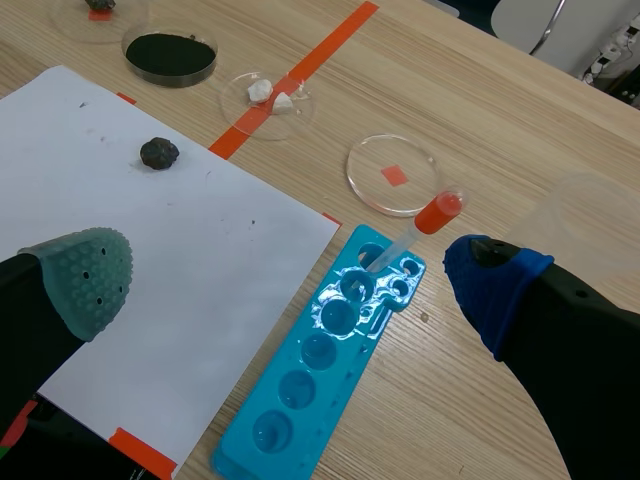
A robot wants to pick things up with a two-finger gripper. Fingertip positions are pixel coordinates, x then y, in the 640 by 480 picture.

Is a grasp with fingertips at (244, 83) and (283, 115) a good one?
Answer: No

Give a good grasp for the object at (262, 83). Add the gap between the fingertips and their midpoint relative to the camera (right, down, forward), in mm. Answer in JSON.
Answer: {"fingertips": [[253, 121], [263, 71]], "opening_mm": 70, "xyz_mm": [-67, -140, 384]}

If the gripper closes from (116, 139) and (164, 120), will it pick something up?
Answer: No

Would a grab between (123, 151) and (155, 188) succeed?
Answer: No

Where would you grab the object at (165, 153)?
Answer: [[128, 162], [191, 151]]

